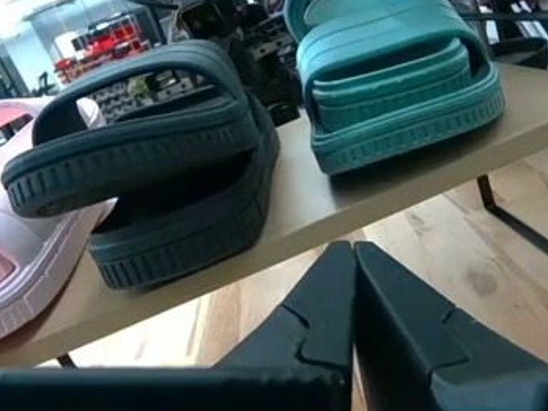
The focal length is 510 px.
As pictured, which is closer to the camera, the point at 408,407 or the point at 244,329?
the point at 408,407

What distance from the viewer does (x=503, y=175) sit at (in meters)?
0.510

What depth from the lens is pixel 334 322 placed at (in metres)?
0.069

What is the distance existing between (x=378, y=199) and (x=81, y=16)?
430.6 cm

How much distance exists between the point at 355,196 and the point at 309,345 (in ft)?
0.634

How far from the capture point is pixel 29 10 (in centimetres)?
399.9

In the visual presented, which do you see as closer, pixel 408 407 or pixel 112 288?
pixel 408 407

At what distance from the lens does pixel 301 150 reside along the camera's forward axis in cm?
34.4

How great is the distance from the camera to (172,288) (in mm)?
240

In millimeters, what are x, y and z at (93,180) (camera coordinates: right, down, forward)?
(-68, -10, 200)

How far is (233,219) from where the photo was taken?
0.768 feet

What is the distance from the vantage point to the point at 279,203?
0.914 feet

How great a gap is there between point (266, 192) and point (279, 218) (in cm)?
1.7

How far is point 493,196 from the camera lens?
1.588ft

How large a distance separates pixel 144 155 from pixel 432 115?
0.422ft

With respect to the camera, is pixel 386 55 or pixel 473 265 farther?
pixel 473 265

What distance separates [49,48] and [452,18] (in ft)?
14.523

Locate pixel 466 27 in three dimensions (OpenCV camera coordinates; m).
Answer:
(0.098, -0.091, 0.248)

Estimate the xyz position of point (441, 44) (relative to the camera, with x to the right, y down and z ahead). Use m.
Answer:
(0.084, -0.080, 0.246)

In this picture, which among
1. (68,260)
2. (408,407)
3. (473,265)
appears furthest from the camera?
(473,265)

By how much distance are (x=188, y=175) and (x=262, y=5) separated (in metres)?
0.402

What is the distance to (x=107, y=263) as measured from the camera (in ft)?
0.759

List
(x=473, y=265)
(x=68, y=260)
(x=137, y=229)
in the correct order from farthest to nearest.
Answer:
(x=473, y=265), (x=68, y=260), (x=137, y=229)
